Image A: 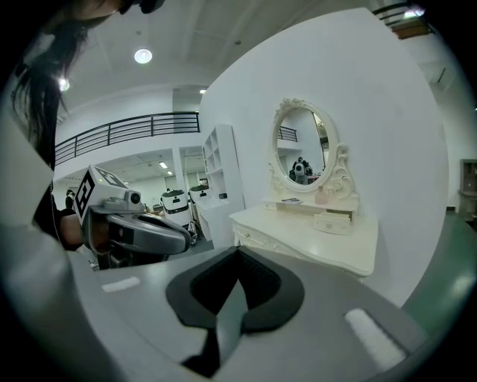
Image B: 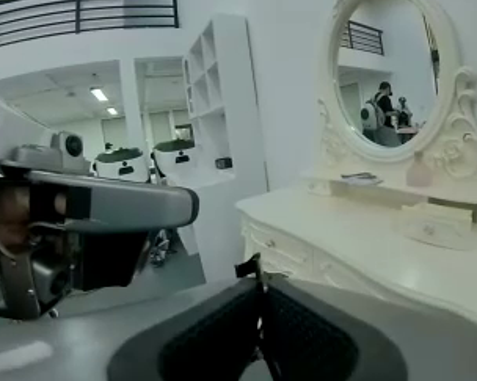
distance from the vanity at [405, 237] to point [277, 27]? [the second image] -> 1.28 m
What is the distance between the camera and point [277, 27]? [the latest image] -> 1.17 m
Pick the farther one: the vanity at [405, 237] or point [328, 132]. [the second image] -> Point [328, 132]
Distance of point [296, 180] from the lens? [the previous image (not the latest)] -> 0.83 m
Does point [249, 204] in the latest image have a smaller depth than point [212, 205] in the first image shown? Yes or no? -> Yes
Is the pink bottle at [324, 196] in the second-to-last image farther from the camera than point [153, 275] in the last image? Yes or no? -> No
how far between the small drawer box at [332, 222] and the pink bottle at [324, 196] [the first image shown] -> 0.21 m
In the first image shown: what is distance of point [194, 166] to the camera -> 4.51 m
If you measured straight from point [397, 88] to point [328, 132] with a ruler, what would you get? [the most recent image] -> 0.36 m
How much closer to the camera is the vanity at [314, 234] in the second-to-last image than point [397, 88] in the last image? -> 0.20 m
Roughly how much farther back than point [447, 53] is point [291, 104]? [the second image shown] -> 0.81 m
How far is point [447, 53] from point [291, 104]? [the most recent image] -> 0.87 m
